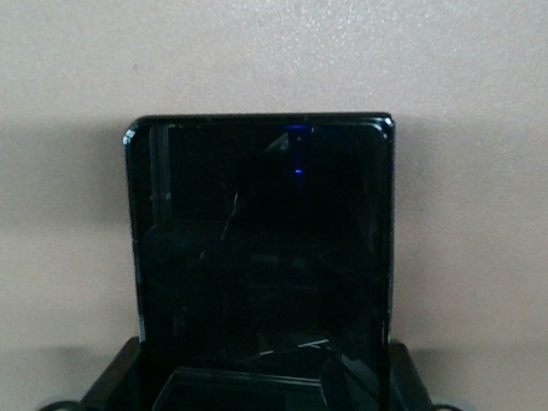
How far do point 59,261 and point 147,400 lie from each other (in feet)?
0.156

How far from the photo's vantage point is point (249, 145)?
121mm

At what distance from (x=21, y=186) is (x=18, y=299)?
35 mm

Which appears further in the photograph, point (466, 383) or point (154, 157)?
point (466, 383)

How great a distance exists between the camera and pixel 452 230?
5.45 inches

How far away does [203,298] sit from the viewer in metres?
0.133

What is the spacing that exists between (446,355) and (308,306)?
0.052 meters

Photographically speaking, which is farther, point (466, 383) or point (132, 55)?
point (466, 383)

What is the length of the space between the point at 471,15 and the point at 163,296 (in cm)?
11.3

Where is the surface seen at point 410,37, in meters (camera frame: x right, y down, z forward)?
(0.037, -0.045, 0.125)

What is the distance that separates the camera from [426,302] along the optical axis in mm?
145

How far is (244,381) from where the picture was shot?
13.6 centimetres

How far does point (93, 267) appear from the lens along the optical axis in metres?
0.145

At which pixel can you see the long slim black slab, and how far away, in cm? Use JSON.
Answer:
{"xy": [261, 234], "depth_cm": 12.6}

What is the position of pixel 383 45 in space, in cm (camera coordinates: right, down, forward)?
(2.9, -4.3, 12.6)

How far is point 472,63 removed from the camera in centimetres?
12.6

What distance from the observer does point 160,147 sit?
0.406ft
